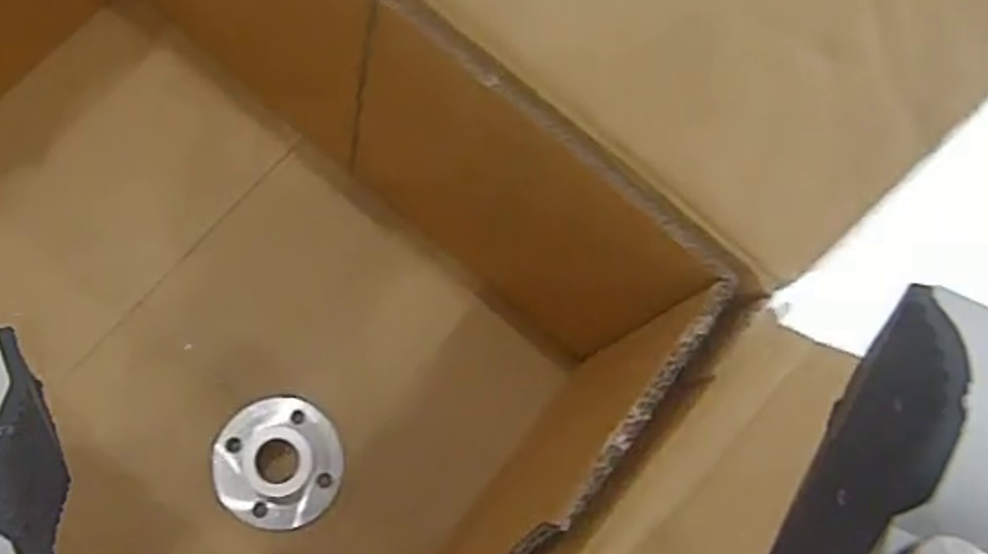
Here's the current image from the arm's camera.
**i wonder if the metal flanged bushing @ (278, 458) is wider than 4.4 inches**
No.

